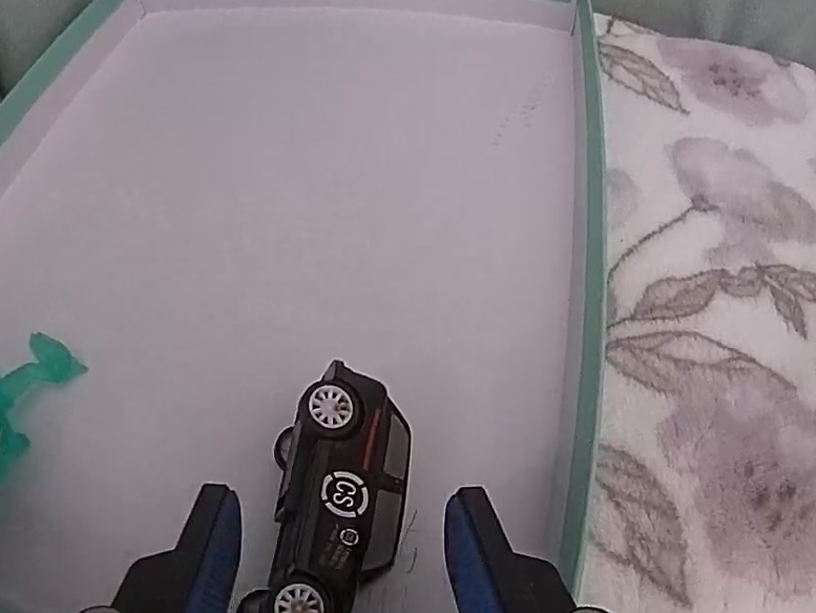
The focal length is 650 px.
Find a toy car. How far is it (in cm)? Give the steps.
Location: (344, 456)
Endpoints: (275, 516), (397, 544)
Apparent size = sqrt((397 - 275)^2 + (544 - 516)^2) = 125 px
True size: about 2.7 cm
Depth = focal length * true size / apparent size = 650 * 2.7 / 125 = 14.0 cm
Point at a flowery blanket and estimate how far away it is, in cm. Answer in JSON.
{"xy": [765, 466], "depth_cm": 15.4}
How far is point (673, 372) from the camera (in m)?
0.174
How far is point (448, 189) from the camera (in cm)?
21.8
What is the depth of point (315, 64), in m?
0.268
